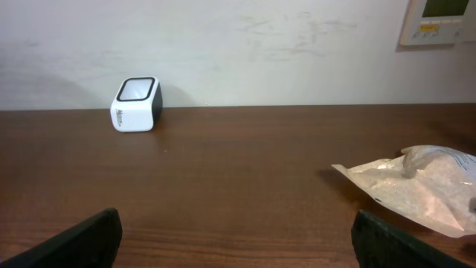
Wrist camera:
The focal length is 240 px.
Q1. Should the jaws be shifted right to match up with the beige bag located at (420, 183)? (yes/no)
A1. Yes.

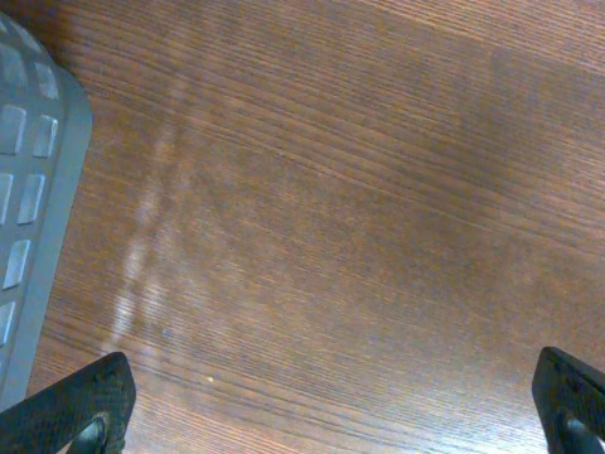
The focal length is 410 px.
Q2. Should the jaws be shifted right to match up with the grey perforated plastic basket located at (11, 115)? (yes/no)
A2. No.

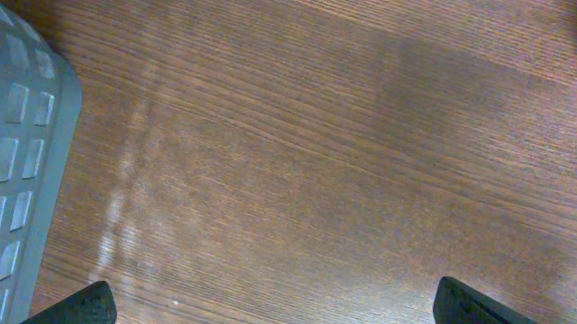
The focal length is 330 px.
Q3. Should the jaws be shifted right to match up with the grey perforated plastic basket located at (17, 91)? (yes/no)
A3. No.

